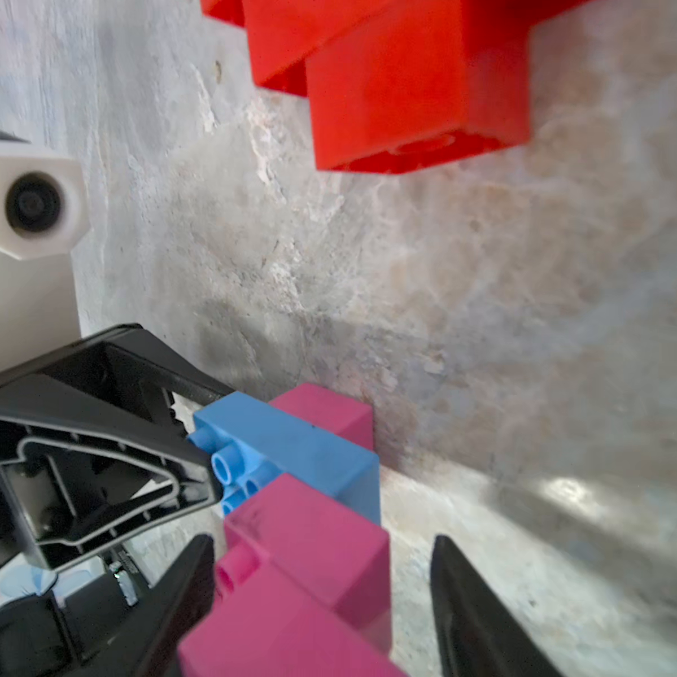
Suppose the red stepped lego assembly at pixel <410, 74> leans over sideways onto the blue brick at pixel <259, 443>. Which side of the red stepped lego assembly should be propped, left or right, camera's view?
A. left B. right
Answer: A
Would moving the red stepped lego assembly leftward in the camera view bring it horizontally closer to the blue brick at pixel <259, 443>?
A. no B. yes
Answer: B
If the small pink brick at pixel <323, 407> and the red stepped lego assembly were towed in a line straight toward the camera, would the small pink brick at pixel <323, 407> be in front?
A. no B. yes
Answer: A
